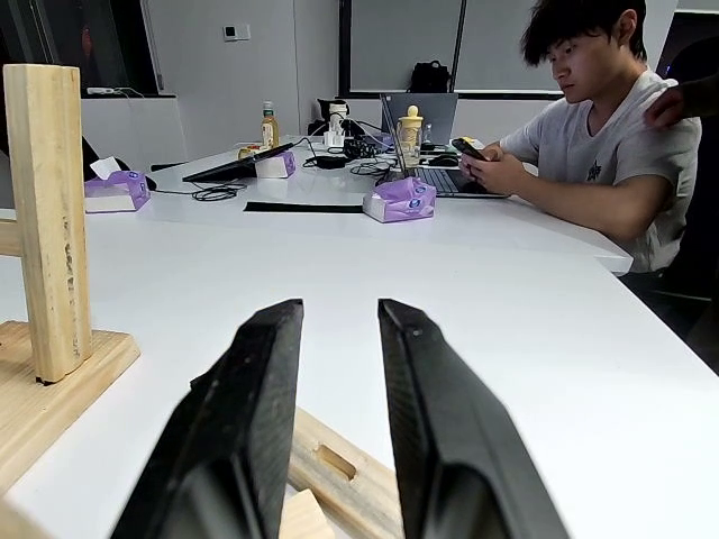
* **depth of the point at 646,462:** 21 centimeters
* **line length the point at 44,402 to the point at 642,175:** 85 centimeters
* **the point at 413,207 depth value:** 64 centimeters
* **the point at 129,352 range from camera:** 30 centimeters
